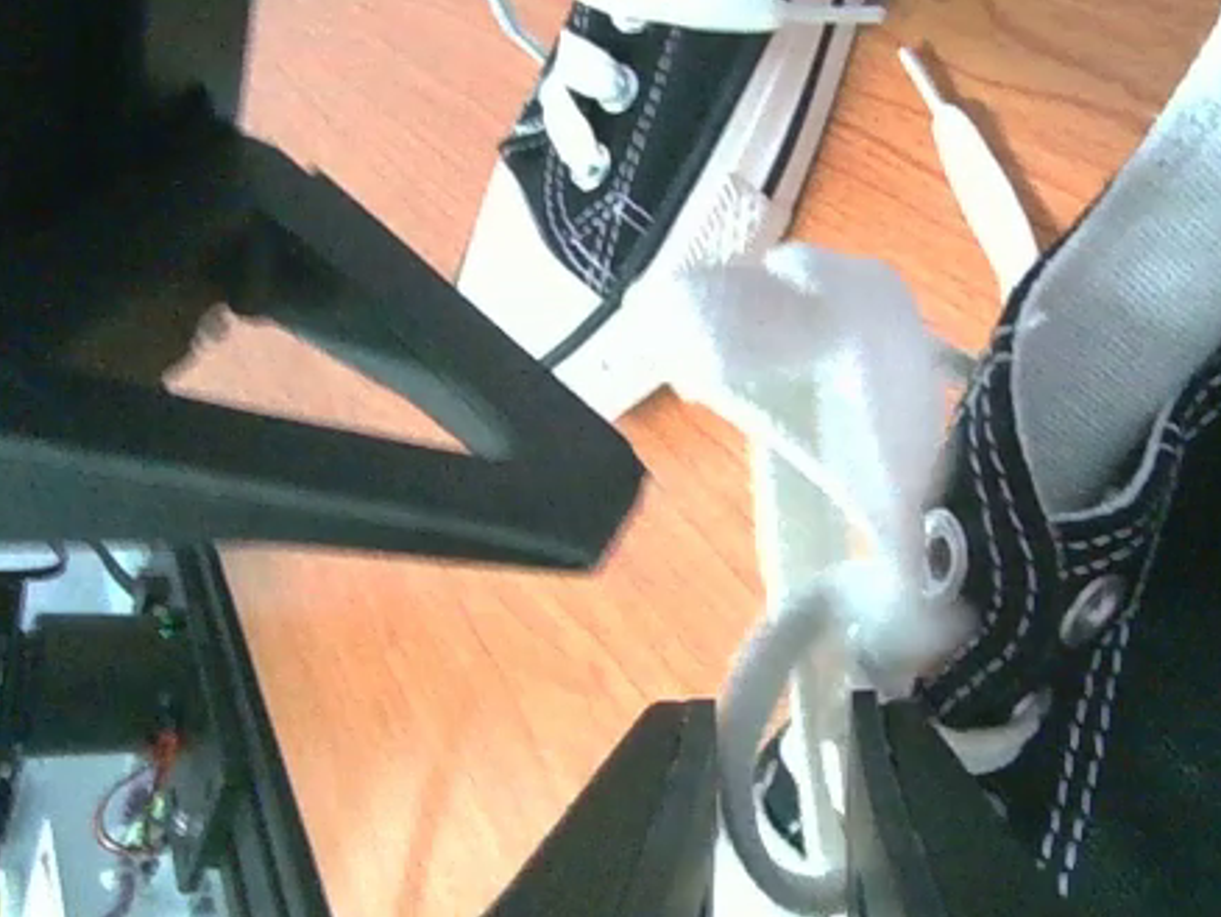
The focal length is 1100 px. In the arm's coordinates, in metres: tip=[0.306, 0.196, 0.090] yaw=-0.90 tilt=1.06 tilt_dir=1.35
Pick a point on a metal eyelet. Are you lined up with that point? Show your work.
Metal eyelet: at (1096, 606)
Spot straight below the gripper: (1026, 750)
Offset right in the picture ≈ 0.008 m
Offset up in the picture ≈ 0.015 m
Picture right, in the arm's axes = (cos(yaw), sin(yaw)) = (cos(-0.90), sin(-0.90)) = (0.622, -0.783)
Picture up, in the arm's axes = (-sin(yaw), cos(yaw)) = (0.783, 0.622)
Move = offset right * picture right + offset up * picture up = 0.008 * (0.622, -0.783) + 0.015 * (0.783, 0.622) = (0.017, 0.003) m
New position = tip + move = (0.306, 0.196) + (0.017, 0.003) = (0.323, 0.199) m
Length of the move = sqrt(0.017^2 + 0.003^2) = 0.017 m
Lined up (within 0.02 m)? 0.017 < 0.02, so yes
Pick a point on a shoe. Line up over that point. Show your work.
Shoe: at (659, 149)
Spot straight below the gripper: (1026, 750)
Offset right in the picture ≈ -0.088 m
Offset up in the picture ≈ 0.111 m
Picture right, in the arm's axes = (cos(yaw), sin(yaw)) = (cos(-0.90), sin(-0.90)) = (0.622, -0.783)
Picture up, in the arm's axes = (-sin(yaw), cos(yaw)) = (0.783, 0.622)
Move = offset right * picture right + offset up * picture up = -0.088 * (0.622, -0.783) + 0.111 * (0.783, 0.622) = (0.032, 0.138) m
New position = tip + move = (0.306, 0.196) + (0.032, 0.138) = (0.338, 0.334) m
Length of the move = sqrt(0.032^2 + 0.138^2) = 0.142 m
Lined up to begin with (within 0.02 m)? 0.142 >= 0.02, so no
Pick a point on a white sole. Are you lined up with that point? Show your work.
White sole: at (614, 369)
Spot straight below the gripper: (1026, 750)
Offset right in the picture ≈ -0.118 m
Offset up in the picture ≈ 0.073 m
Picture right, in the arm's axes = (cos(yaw), sin(yaw)) = (cos(-0.90), sin(-0.90)) = (0.622, -0.783)
Picture up, in the arm's axes = (-sin(yaw), cos(yaw)) = (0.783, 0.622)
Move = offset right * picture right + offset up * picture up = -0.118 * (0.622, -0.783) + 0.073 * (0.783, 0.622) = (-0.016, 0.138) m
New position = tip + move = (0.306, 0.196) + (-0.016, 0.138) = (0.290, 0.334) m
Length of the move = sqrt((-0.016)^2 + 0.138^2) = 0.139 m
Lined up (within 0.02 m)? 0.139 >= 0.02, so no
